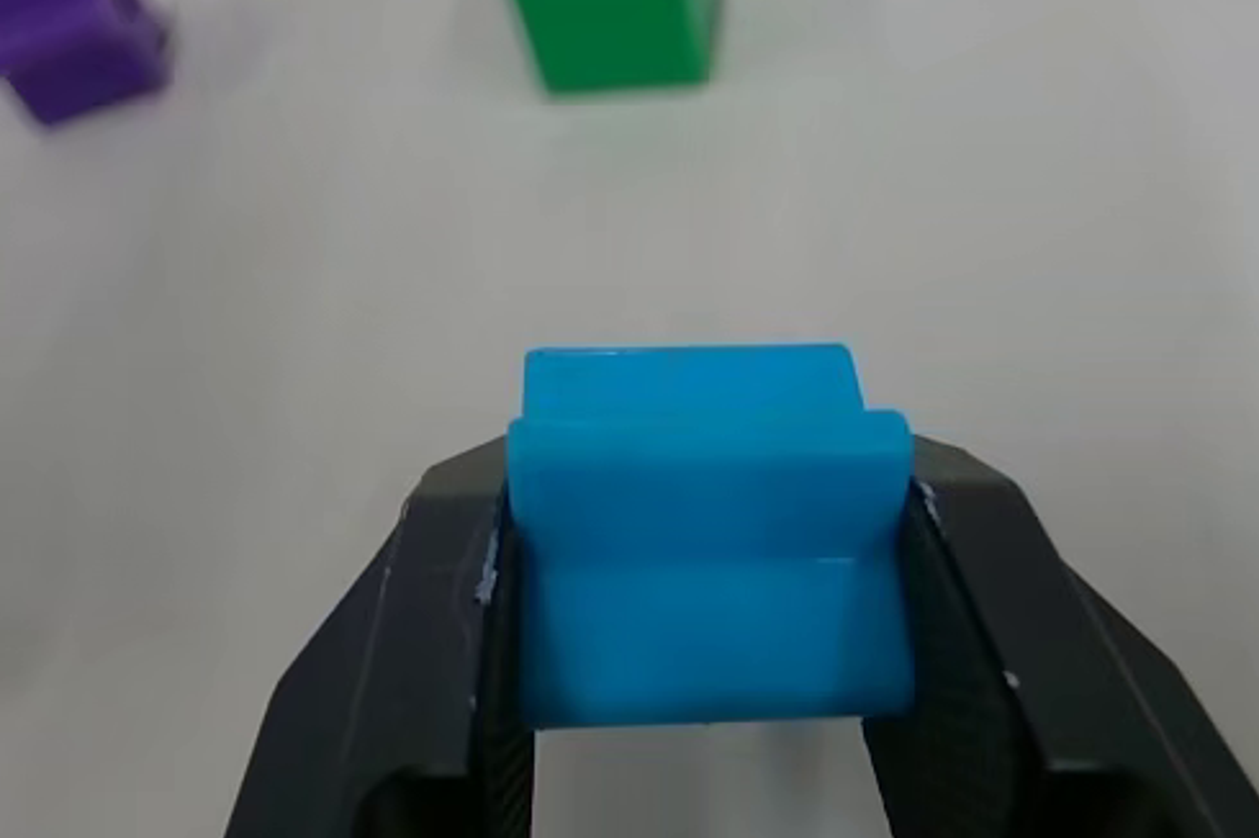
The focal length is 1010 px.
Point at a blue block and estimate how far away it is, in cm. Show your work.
Location: (710, 523)
Edges: (523, 537), (898, 532)
Apparent span = sqrt((898 - 523)^2 + (537 - 532)^2) = 375 px
Physical span ≈ 2.9 cm
Depth = focal length * physical span / apparent span = 1010 * 2.9 / 375 = 7.8 cm
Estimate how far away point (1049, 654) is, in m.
0.062
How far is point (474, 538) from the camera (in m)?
0.071
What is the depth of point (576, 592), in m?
0.077
